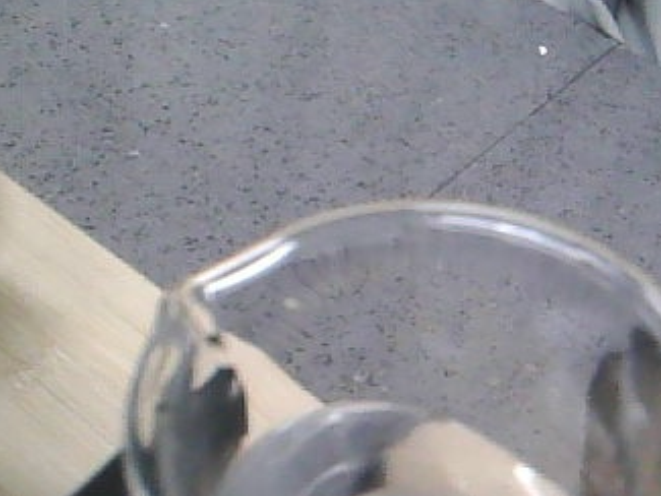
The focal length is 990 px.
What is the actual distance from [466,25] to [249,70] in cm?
13.4

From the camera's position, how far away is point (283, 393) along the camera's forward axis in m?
0.114

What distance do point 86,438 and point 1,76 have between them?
0.193 metres

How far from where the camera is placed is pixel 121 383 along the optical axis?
291mm

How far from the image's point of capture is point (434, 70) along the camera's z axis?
1.569 feet

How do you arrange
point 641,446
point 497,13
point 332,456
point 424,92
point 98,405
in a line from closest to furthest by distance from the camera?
1. point 641,446
2. point 332,456
3. point 98,405
4. point 424,92
5. point 497,13

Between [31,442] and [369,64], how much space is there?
0.258 m

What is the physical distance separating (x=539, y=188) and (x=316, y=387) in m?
0.325

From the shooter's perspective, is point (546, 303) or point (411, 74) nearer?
point (546, 303)

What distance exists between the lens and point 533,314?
10.3 centimetres

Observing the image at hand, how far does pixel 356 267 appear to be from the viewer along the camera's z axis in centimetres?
10.7

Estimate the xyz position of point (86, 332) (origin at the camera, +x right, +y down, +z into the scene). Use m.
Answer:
(-0.070, 0.024, 0.302)

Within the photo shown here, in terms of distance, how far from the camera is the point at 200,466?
0.098m

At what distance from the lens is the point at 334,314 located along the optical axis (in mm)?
112

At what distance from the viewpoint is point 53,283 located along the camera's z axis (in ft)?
1.028

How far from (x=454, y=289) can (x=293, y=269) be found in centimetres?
1.7

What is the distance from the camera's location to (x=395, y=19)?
0.505 m

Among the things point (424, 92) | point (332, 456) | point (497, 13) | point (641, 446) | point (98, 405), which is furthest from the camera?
point (497, 13)

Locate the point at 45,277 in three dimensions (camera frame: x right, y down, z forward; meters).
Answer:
(-0.086, 0.008, 0.315)

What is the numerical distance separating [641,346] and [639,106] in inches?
16.45

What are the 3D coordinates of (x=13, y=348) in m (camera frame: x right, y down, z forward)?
(-0.088, 0.028, 0.294)

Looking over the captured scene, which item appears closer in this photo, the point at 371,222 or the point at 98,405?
the point at 371,222

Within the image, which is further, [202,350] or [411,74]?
[411,74]
